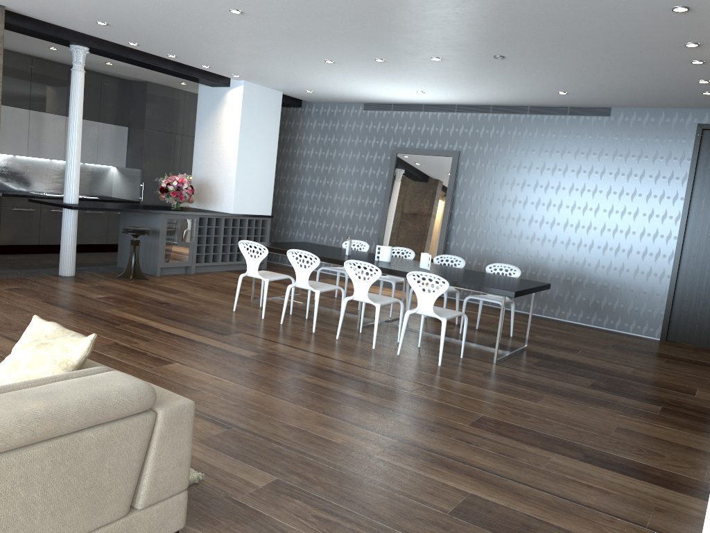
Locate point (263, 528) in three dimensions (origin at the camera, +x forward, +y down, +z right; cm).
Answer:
(265, 113, -40)

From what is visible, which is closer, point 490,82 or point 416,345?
point 416,345

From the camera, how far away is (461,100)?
360 inches

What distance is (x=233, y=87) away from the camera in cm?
959

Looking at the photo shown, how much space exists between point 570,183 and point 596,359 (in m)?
3.03

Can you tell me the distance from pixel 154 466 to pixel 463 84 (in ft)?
22.0

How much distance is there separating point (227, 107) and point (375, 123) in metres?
2.45

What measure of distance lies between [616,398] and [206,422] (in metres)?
3.46

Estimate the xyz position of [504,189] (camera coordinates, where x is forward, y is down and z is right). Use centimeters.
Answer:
(916, -115, 223)

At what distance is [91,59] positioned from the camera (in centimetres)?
910

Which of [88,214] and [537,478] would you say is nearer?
[537,478]

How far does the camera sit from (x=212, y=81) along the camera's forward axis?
30.6 feet

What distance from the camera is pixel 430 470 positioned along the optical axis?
11.1 feet

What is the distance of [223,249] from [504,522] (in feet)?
25.2

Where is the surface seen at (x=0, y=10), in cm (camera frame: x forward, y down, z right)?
(640, -267, -369)

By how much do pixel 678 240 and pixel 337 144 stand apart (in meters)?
5.59

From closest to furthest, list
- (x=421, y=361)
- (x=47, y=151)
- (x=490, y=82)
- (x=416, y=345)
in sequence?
(x=421, y=361)
(x=416, y=345)
(x=490, y=82)
(x=47, y=151)

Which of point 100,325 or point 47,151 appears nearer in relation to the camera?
point 100,325

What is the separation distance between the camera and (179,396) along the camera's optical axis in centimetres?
246

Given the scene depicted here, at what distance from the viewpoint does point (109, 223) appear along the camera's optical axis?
10.5 m

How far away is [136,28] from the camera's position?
6.80 metres

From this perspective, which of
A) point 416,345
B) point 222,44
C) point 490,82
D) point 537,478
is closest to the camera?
point 537,478

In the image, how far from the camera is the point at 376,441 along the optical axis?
12.2 feet
